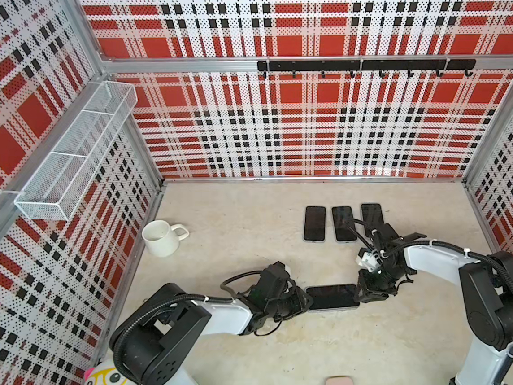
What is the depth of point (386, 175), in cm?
127.5
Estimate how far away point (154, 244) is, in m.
1.003
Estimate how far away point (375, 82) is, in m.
0.987
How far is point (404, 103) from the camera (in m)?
1.041
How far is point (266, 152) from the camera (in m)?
1.200
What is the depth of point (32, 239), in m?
0.695
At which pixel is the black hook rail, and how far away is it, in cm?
(439, 66), 89.8 cm
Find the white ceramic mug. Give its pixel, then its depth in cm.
(161, 238), 97.4 cm
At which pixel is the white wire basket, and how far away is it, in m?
(53, 188), 0.697 m
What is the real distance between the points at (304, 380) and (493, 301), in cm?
49.7
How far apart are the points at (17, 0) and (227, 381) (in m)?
0.945
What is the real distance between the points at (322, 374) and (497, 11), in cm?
100.9
